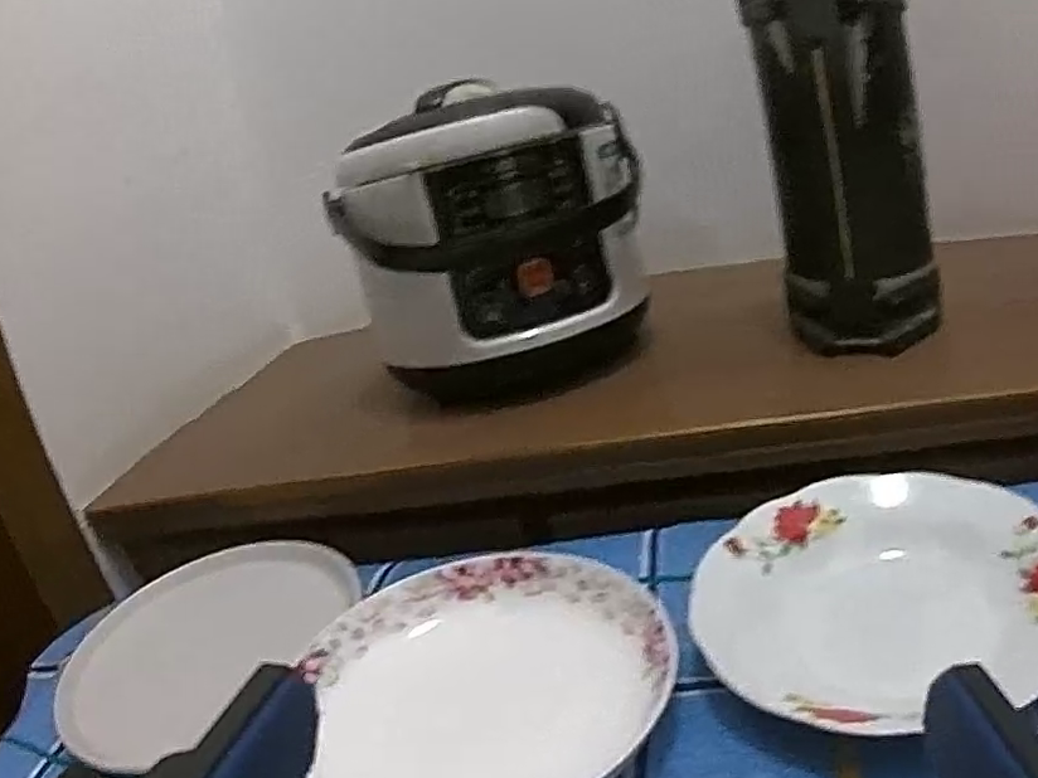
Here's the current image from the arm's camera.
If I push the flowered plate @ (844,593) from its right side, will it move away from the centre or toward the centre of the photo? toward the centre
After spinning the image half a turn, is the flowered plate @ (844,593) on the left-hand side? yes
